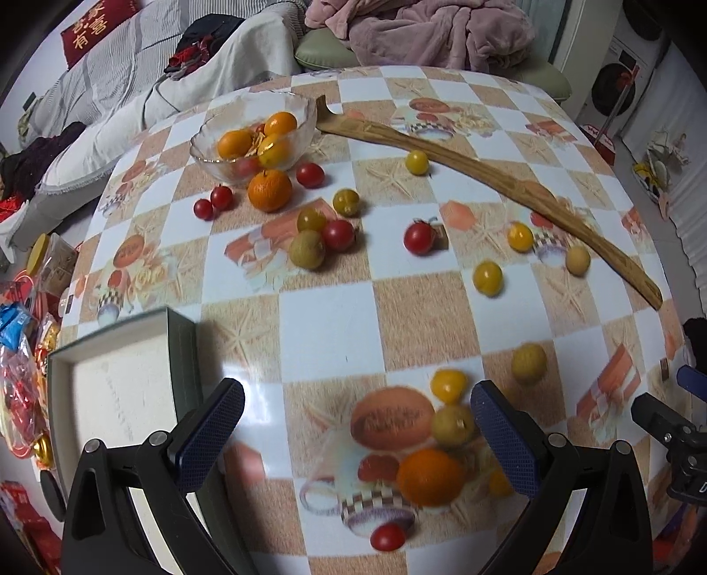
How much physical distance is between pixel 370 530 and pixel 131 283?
29.0 cm

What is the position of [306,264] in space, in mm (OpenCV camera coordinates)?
(-33, -25, 181)

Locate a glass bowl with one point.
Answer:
(254, 137)

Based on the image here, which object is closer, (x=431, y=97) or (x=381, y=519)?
(x=381, y=519)

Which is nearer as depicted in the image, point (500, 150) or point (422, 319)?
point (422, 319)

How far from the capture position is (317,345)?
17.5cm

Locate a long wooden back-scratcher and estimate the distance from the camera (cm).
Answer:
(491, 176), 21.2 cm

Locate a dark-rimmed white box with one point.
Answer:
(119, 389)

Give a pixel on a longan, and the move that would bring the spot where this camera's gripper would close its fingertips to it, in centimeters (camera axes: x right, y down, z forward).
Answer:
(450, 424), offset (5.2, 3.2, 0.1)

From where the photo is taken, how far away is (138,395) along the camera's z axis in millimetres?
159

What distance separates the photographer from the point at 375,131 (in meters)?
0.240

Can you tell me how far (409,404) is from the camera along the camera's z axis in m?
0.159

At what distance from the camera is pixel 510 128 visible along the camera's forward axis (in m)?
0.258

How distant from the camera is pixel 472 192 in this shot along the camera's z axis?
0.216 metres

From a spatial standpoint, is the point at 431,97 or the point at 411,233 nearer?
the point at 411,233

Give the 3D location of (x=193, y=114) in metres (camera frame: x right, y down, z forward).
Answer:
(-0.252, -0.291, 0.291)

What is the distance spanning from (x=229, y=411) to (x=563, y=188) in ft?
1.165

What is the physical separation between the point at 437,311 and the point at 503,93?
1.300 feet

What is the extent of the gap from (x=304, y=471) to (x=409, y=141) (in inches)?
11.46

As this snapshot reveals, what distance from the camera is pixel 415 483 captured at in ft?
0.375

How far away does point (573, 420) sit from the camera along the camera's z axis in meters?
0.143

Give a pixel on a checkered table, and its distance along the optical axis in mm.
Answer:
[327, 319], 181 mm
